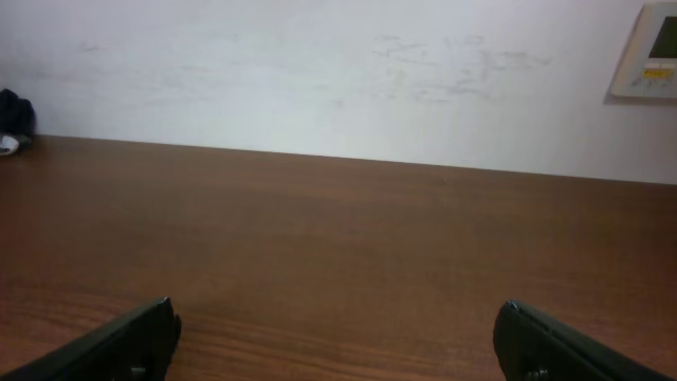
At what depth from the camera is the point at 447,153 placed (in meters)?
0.607

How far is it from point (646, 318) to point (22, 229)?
69.2 centimetres

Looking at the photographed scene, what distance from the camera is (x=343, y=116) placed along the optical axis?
0.603 meters

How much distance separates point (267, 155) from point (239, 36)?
0.205 meters

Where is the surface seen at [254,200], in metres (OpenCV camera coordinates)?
(-0.116, 0.016, 0.494)

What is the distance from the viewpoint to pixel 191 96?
62.4 cm

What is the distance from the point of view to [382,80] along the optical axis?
565 mm

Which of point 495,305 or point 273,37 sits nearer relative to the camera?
point 495,305

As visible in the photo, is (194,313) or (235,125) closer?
(194,313)

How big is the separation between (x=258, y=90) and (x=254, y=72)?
3.1 centimetres

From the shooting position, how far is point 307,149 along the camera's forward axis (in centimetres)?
64.1

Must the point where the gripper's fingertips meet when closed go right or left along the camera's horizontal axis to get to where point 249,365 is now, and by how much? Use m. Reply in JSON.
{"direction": "left", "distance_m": 0.068}

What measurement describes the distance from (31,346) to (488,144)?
0.633 meters

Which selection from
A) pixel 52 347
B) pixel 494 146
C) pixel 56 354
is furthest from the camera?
pixel 494 146

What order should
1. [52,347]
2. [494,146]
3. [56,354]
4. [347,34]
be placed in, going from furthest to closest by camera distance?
[494,146]
[347,34]
[52,347]
[56,354]

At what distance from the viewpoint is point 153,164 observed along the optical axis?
1.952 feet

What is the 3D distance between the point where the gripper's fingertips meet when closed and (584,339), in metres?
0.057

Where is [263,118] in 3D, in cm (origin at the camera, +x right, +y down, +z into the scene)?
(-13.0, -13.0, 62.4)

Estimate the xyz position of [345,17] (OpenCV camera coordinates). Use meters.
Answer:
(0.015, -0.266, 0.529)

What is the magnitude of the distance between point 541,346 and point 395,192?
45.5cm

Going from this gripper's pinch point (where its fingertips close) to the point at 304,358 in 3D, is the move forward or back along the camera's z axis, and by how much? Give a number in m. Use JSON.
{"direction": "forward", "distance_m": 0.182}

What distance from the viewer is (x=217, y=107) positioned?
0.627 meters

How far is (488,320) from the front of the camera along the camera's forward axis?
1.028 ft

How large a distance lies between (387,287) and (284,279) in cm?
10.7

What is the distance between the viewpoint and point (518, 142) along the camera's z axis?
1.899 feet

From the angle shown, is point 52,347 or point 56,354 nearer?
point 56,354

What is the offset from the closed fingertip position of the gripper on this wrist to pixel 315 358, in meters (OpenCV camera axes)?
(-0.016, 0.102, 0.182)
